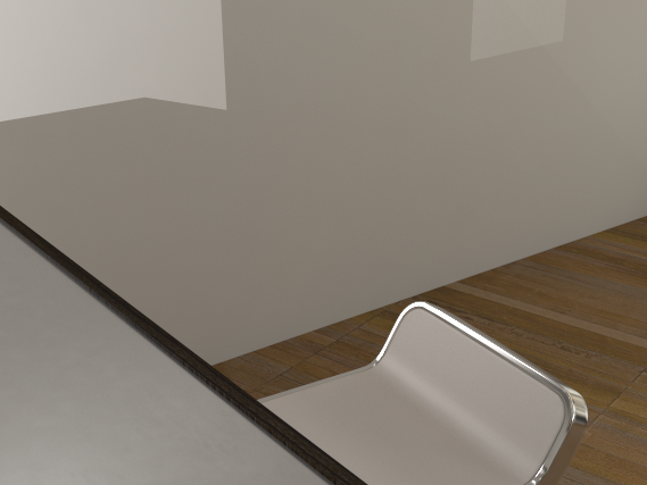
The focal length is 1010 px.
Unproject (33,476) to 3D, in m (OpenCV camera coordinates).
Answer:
(-0.21, 0.17, 0.74)

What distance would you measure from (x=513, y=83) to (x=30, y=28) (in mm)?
1784

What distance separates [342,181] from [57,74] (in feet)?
3.40

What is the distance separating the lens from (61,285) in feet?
3.42

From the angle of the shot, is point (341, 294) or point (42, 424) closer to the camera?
point (42, 424)

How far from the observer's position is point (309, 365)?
3164 millimetres

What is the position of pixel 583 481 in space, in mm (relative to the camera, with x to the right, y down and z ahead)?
(678, 622, 2606)

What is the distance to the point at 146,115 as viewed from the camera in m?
2.75

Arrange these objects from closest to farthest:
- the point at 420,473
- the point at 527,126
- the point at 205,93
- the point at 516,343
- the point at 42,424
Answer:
the point at 42,424 → the point at 420,473 → the point at 205,93 → the point at 516,343 → the point at 527,126

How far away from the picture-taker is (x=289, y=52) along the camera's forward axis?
2.97m

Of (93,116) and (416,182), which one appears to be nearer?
(93,116)

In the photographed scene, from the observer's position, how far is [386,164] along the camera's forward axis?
334 centimetres

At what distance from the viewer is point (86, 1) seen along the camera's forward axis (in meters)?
2.55

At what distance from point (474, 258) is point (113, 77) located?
165 cm

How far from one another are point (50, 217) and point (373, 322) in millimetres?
1230

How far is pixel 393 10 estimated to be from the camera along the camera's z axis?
316cm

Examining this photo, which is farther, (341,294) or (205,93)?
(341,294)

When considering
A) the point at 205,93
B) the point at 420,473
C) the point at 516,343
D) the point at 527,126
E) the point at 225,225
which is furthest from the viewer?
the point at 527,126

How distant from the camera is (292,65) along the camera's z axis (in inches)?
118

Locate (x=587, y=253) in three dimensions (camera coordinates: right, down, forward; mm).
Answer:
(1043, 46, 3995)

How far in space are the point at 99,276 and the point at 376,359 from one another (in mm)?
1349

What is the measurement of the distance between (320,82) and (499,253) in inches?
45.8

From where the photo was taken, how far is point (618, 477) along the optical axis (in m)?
2.62
